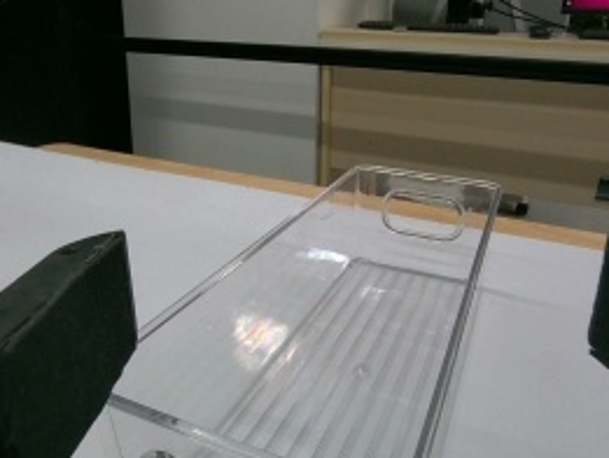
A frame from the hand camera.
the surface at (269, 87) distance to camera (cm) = 162.0
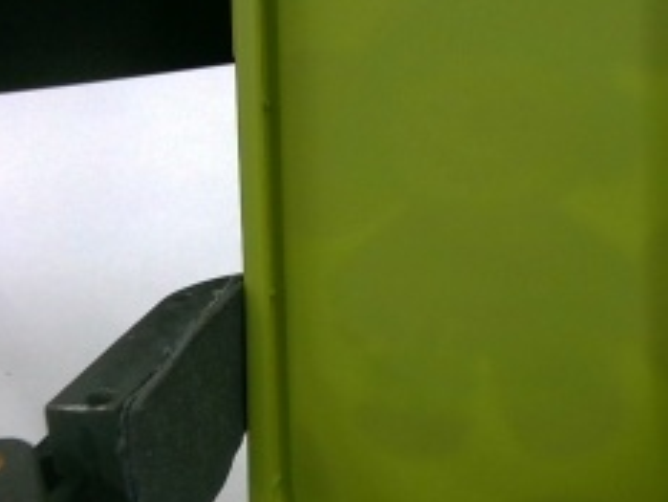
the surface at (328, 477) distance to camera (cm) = 9.6
